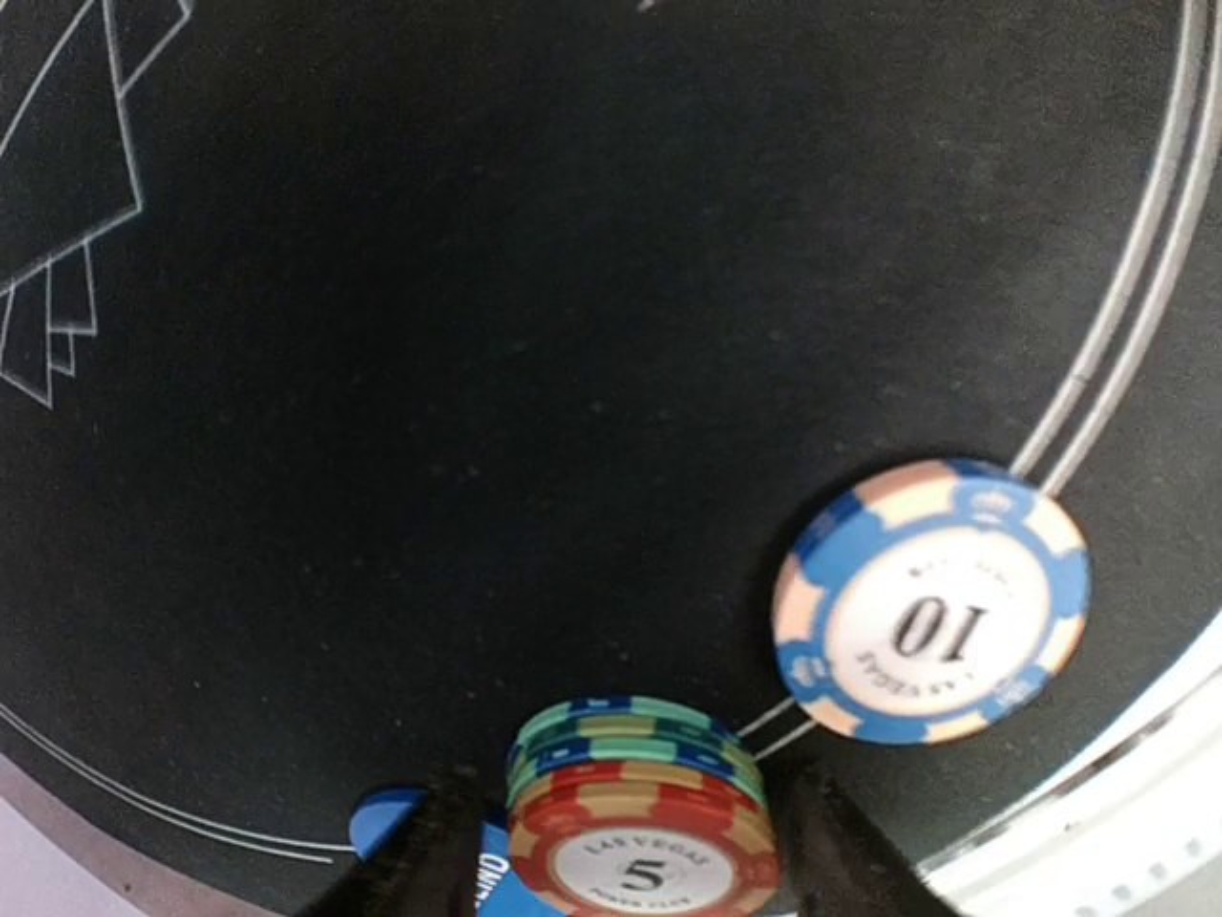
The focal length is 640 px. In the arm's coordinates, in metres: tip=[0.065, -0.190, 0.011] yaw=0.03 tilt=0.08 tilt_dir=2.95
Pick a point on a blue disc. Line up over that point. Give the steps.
Blue disc: at (930, 602)
Where the gripper would land: (635, 805)
Offset right in the picture ≈ 0.035 m
Offset up in the picture ≈ 0.045 m
Picture right, in the arm's axes = (cos(yaw), sin(yaw)) = (cos(0.03), sin(0.03)) = (1.000, 0.030)
Picture up, in the arm's axes = (-sin(yaw), cos(yaw)) = (-0.030, 1.000)
Move = offset right × picture right + offset up × picture up = 0.035 × (1.000, 0.030) + 0.045 × (-0.030, 1.000) = (0.034, 0.046) m
Target = tip + move = (0.065, -0.190) + (0.034, 0.046) = (0.099, -0.144) m
Length of the move = √(0.034² + 0.046²) = 0.057 m
Lined up before moving (within 0.02 m)? 0.057 ≥ 0.02, so no
